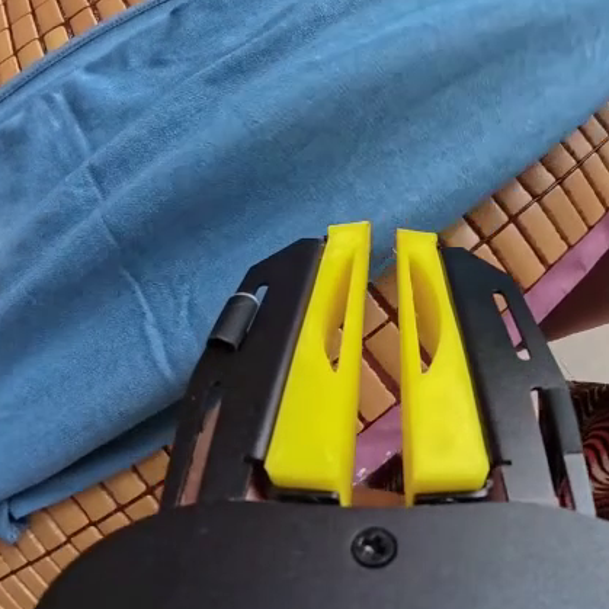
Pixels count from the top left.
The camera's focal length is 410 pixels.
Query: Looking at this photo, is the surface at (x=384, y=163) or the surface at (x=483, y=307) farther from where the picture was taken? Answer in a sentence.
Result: The farther one is the surface at (x=384, y=163).
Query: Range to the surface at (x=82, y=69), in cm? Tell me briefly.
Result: Close to 21.9 centimetres.
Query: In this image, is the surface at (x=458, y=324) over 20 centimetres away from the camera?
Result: nope
